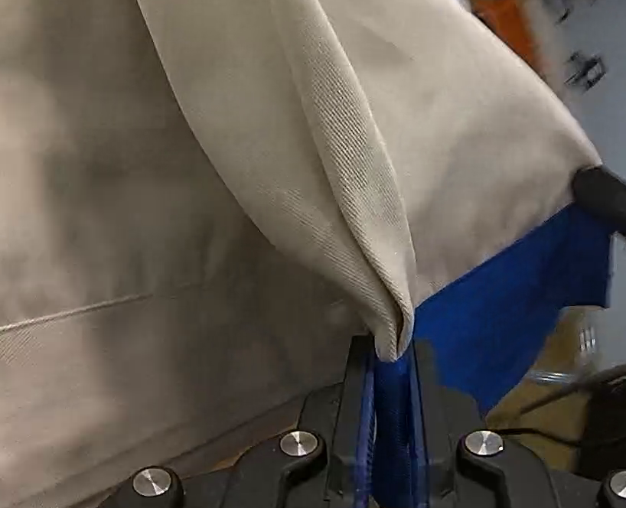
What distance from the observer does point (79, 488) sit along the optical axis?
0.101m

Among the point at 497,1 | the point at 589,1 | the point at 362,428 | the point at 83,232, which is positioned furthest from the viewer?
the point at 589,1

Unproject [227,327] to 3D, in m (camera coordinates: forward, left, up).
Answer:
(0.121, 0.022, -0.019)

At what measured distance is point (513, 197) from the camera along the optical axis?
5.89 inches

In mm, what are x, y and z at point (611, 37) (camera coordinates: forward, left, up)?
(2702, -2138, 1604)

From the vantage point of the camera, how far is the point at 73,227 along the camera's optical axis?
0.105m

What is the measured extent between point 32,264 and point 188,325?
0.043m

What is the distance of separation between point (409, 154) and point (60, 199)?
0.097 metres

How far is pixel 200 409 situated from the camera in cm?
11.5

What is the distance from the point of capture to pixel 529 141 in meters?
0.149

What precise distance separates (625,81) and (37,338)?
377.7 cm

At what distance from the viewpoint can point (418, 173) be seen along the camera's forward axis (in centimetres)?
13.6

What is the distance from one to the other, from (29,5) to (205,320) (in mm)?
100

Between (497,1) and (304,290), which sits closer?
(304,290)

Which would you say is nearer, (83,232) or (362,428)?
(362,428)

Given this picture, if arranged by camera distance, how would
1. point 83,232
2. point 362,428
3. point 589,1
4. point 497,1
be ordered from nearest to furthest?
point 362,428
point 83,232
point 497,1
point 589,1

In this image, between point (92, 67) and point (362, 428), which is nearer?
point (362, 428)

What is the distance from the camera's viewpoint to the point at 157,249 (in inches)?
4.50

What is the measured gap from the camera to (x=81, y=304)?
105mm

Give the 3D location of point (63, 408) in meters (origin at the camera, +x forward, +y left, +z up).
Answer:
(0.101, 0.063, -0.038)

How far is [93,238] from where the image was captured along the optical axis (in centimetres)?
10.7

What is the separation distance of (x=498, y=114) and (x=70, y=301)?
141mm
